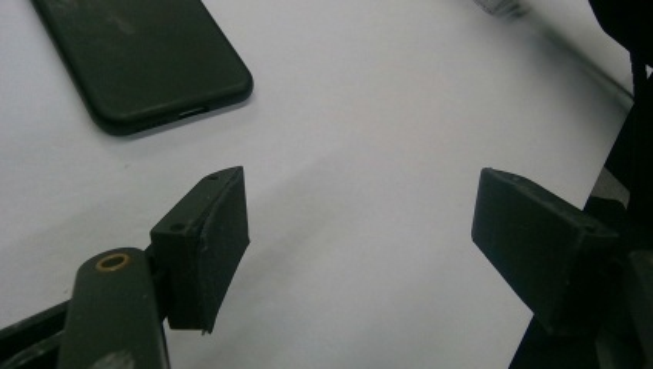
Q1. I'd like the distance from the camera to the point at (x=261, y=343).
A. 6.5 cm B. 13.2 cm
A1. B.

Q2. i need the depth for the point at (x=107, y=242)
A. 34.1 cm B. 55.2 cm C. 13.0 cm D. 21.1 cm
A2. C.

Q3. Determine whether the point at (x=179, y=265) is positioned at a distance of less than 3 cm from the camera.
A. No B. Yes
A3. A.

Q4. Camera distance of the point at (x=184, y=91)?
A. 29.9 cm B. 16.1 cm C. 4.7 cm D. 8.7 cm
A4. B.

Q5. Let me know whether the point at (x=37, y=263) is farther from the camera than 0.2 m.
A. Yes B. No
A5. B.

